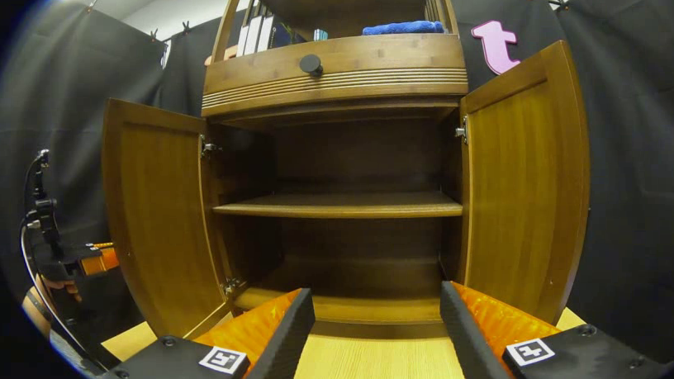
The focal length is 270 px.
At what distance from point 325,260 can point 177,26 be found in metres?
1.804

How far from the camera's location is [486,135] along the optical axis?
0.387m

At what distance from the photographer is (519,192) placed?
286 mm

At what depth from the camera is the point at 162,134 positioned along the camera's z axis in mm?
439

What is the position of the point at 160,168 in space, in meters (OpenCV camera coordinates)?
(-0.355, -0.043, 0.443)

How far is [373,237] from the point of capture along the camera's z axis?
3.342 ft

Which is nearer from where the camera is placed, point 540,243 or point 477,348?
point 477,348

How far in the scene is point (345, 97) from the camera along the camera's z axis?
485mm

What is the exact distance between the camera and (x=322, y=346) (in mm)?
601

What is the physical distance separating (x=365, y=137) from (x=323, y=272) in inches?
23.40

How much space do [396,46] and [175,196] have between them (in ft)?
1.908

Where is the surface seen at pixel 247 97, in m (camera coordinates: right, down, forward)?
(-0.197, -0.219, 0.512)

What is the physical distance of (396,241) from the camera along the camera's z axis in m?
1.013

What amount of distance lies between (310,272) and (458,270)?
582 mm

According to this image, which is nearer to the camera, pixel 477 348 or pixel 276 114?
pixel 477 348

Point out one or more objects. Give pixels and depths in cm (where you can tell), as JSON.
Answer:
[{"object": "blue cloth", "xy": [403, 27], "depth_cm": 49.9}, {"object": "wooden shoe cabinet", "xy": [334, 76], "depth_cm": 48.4}, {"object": "shelf", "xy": [339, 206]}]

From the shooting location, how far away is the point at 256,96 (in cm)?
50.9

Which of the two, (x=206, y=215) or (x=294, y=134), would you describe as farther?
(x=294, y=134)
